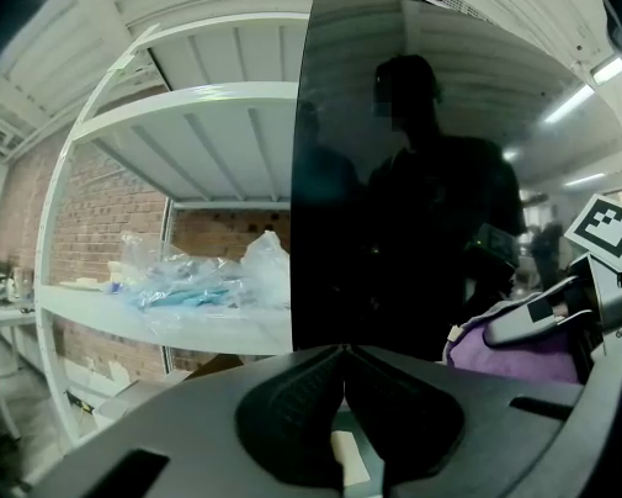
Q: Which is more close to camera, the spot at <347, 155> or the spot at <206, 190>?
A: the spot at <347, 155>
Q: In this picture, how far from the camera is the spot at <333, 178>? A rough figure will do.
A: 8 inches
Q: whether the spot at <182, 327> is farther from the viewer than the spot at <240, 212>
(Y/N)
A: N
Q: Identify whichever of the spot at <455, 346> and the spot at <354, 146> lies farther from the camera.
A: the spot at <354, 146>
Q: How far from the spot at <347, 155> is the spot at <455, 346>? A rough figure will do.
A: 10 inches
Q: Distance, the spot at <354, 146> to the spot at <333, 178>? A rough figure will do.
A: 2 inches
